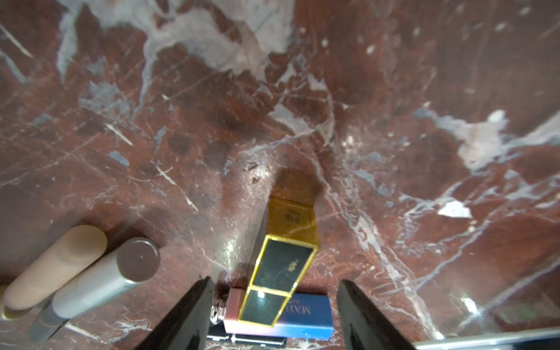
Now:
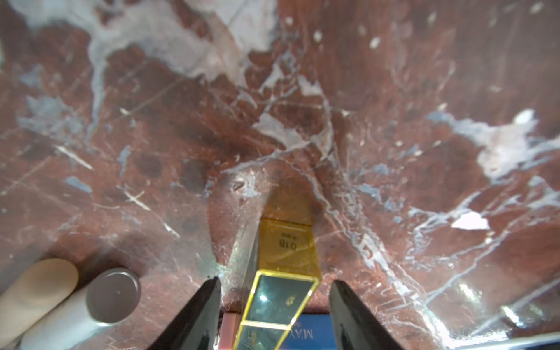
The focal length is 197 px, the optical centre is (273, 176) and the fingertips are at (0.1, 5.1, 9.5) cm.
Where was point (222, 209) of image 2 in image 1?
[237, 187]
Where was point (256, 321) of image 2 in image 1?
[261, 286]
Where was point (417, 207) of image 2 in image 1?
[407, 194]
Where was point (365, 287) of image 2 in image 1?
[360, 269]
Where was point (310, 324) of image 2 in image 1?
[308, 302]
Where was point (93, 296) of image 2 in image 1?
[122, 258]
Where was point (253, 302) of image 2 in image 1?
[260, 266]
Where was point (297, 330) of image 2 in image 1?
[296, 306]
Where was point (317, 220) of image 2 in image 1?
[318, 201]
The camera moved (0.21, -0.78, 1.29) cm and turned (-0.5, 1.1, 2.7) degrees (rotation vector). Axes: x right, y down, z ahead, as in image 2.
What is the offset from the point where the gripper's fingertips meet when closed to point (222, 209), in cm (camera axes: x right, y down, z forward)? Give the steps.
In image 1: (237, 187)
Lens distortion: small
Corrected for the turn = (237, 187) rotated by (0.5, -1.1, -2.7) degrees = (234, 187)
Parallax in y = 187 - 209 = -22 px
Pixels from centre = 187 - 176 = 11 px
Depth = (focal length * move down - pixels from centre * move ahead) / parallax = (197 * (-0.78) - 11 * 1.29) / (-22) = (-153.66 - 14.19) / (-22) = -167.85 / (-22) = 7.6 cm
Right of the camera = (x - centre x) * depth / focal length = (222 - 273) * 7.6 / 197 = -2.0 cm
Down from the camera = (y - centre y) * depth / focal length = (209 - 176) * 7.6 / 197 = 1.3 cm
From the fingertips = (right, down, depth) - fingertips = (-2.0, 1.3, 7.6) - (0.1, 5.1, 9.5) = (-2.1, -3.8, -1.9) cm
Between the fingers? no
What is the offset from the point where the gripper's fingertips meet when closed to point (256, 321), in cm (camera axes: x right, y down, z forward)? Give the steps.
In image 1: (261, 286)
Lens distortion: small
Corrected for the turn = (261, 286) rotated by (0.5, -1.1, -2.7) degrees = (262, 284)
Parallax in y = 284 - 321 = -37 px
Pixels from centre = 284 - 176 = 108 px
Depth = (focal length * move down - pixels from centre * move ahead) / parallax = (197 * (-0.78) - 108 * 1.29) / (-37) = (-153.66 - 139.32) / (-37) = -292.98 / (-37) = 7.9 cm
Right of the camera ≈ -0.7 cm
Down from the camera ≈ 5.4 cm
From the fingertips = (right, down, depth) - fingertips = (-0.7, 5.4, 7.9) - (0.1, 5.1, 9.5) = (-0.8, 0.3, -1.6) cm
Between the fingers? yes
